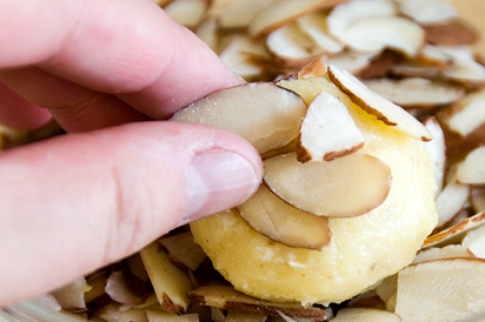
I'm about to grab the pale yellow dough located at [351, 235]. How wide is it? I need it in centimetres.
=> Around 3cm, I'd say.
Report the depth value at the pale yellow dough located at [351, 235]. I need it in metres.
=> Roughly 0.15m.
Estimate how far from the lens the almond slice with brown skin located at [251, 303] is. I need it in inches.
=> I'd say 6in.
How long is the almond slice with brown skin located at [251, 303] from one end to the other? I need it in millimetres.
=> Approximately 21mm.
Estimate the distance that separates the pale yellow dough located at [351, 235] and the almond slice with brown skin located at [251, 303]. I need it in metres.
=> Somewhere around 0.02m.
